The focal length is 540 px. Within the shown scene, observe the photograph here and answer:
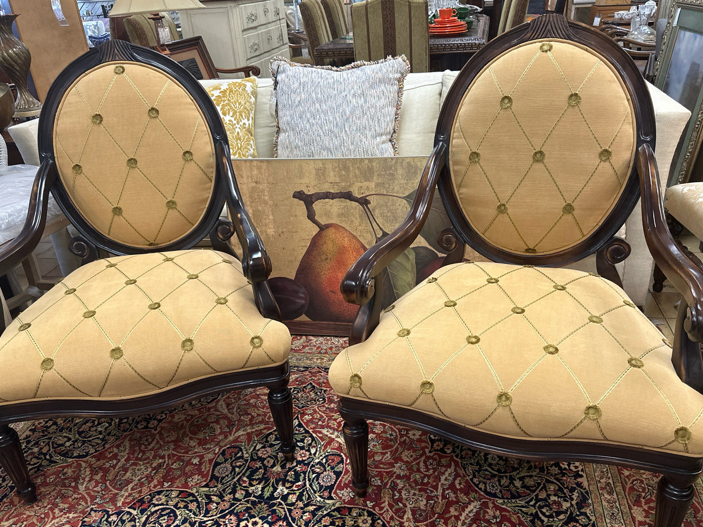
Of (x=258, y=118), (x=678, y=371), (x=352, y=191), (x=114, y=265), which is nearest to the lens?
(x=678, y=371)

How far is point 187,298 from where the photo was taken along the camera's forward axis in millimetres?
1358

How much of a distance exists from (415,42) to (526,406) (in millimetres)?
2821

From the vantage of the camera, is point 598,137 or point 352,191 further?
point 352,191

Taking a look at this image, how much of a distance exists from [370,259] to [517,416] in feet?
1.43

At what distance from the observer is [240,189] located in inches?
76.7

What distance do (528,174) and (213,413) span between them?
1165 millimetres

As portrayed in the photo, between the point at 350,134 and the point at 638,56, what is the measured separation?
8.86 ft

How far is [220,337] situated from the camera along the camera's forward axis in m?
1.27

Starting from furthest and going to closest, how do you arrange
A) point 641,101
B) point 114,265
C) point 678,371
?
point 114,265
point 641,101
point 678,371

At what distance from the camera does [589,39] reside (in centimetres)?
132

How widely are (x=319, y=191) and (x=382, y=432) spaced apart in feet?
2.72

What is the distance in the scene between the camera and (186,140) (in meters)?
1.56

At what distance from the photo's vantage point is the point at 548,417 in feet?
3.28

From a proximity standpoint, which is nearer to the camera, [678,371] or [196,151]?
[678,371]

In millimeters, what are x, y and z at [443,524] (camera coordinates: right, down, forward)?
(220, 626, 1280)

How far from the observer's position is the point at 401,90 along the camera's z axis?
6.62ft

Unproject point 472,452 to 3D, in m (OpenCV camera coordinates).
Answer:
(0.34, 0.53, 1.49)

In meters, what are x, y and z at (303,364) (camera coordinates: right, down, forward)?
(-0.17, 0.35, 1.89)

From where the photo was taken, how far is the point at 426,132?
2.04m

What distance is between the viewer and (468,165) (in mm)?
1415

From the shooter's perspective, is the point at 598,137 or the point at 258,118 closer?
the point at 598,137

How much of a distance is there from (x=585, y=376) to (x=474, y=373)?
0.21 meters
